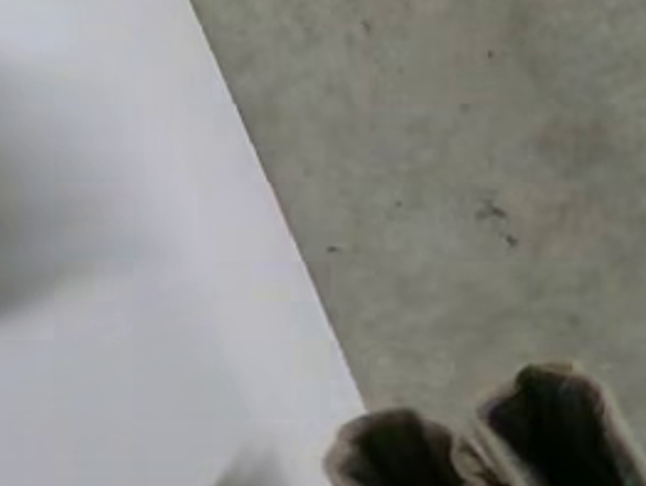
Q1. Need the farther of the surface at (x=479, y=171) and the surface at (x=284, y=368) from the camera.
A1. surface at (x=479, y=171)

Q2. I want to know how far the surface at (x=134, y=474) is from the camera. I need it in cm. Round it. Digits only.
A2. 28

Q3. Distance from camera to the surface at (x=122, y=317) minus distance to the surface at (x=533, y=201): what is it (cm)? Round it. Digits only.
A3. -22

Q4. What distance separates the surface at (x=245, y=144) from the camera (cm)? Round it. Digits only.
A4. 54

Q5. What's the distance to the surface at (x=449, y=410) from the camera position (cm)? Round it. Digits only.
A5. 56

